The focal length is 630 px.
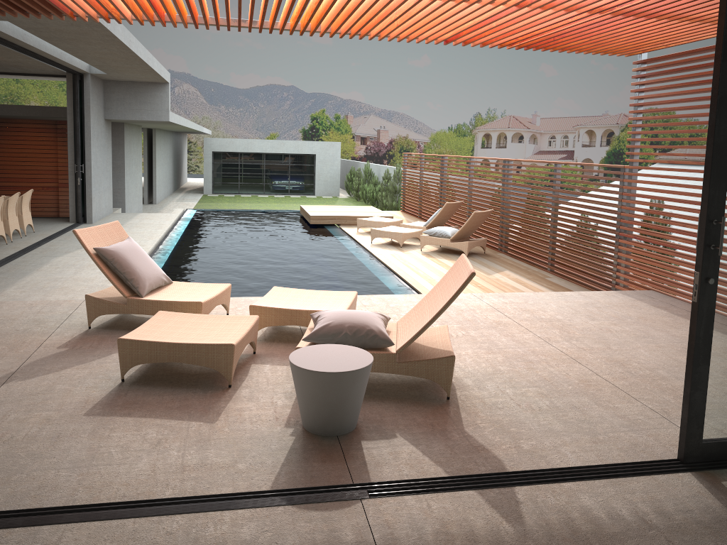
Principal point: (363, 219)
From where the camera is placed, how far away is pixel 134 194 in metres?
19.5

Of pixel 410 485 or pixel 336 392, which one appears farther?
pixel 336 392

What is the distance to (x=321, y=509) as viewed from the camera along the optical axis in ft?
8.85

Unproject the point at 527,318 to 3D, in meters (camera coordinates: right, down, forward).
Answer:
(1.56, 0.94, 5.97)

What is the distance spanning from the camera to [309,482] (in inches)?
116

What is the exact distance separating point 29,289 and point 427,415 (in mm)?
6056

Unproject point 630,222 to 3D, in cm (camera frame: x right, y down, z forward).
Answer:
(332, 3, 781)

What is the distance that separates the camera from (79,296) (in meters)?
7.49

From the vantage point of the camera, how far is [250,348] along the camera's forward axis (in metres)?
4.84

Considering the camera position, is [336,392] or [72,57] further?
[72,57]

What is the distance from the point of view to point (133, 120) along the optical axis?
50.4 feet

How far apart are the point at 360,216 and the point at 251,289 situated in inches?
276

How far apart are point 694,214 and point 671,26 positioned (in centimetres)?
1064

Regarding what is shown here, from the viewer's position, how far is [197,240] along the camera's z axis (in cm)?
1209

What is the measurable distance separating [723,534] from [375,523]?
57.0 inches

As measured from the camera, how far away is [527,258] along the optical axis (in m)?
10.6

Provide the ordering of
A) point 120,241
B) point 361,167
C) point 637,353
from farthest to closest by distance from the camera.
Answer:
point 361,167, point 120,241, point 637,353

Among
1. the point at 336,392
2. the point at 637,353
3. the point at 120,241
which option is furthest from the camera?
the point at 120,241

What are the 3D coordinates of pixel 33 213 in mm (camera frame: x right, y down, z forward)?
(-9356, -168, 17799)

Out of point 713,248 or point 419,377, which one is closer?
point 713,248

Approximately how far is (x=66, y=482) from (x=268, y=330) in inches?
99.6

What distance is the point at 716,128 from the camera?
2994 millimetres

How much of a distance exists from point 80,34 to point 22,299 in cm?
366
